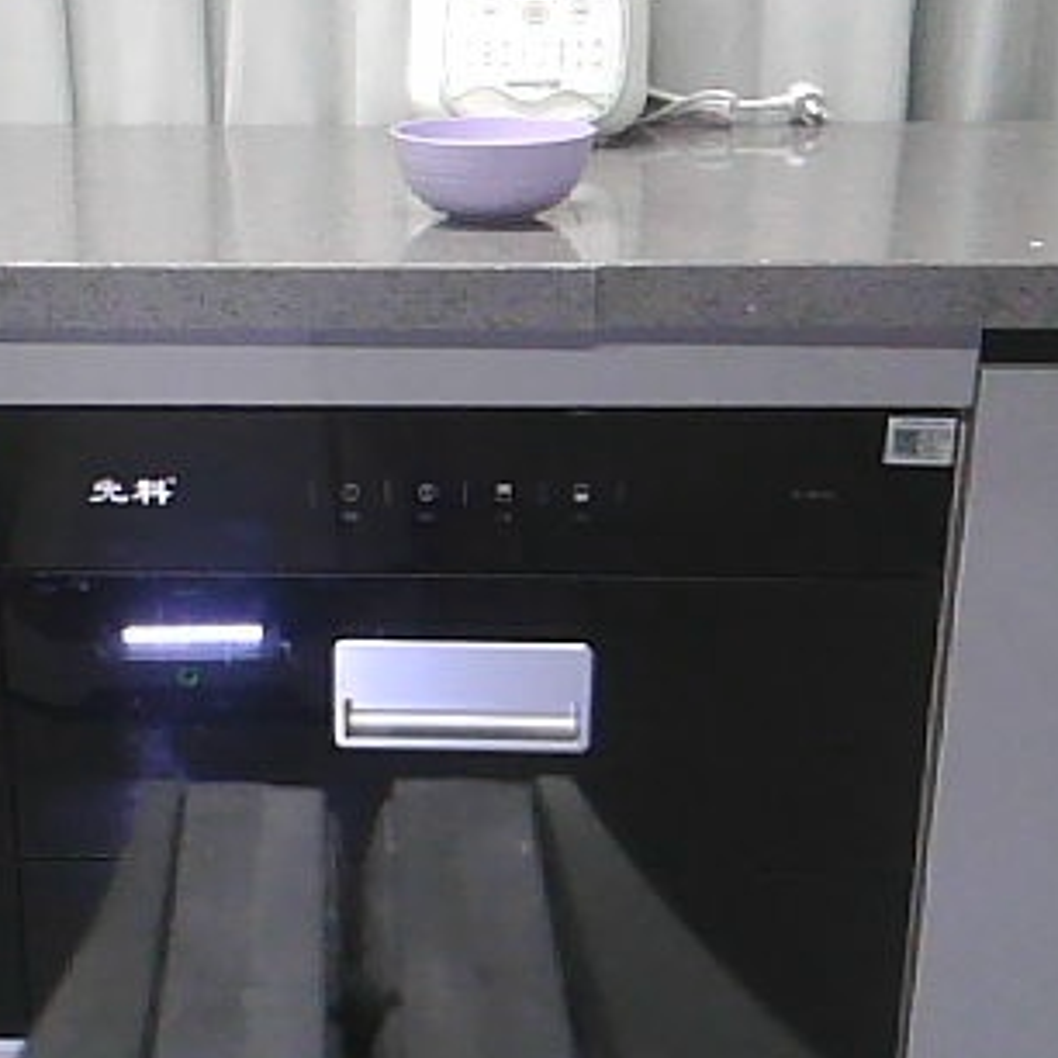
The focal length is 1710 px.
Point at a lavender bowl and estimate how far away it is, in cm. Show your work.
Location: (489, 171)
Endpoints: (402, 171), (582, 171)
Apparent span = 582 - 402 = 180 px
True span ≈ 11.4 cm
Distance = focal length * true span / apparent span = 1710 * 11.4 / 180 = 108.3 cm
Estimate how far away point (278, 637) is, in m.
1.089
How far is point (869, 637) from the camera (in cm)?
107.7
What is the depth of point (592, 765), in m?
1.108
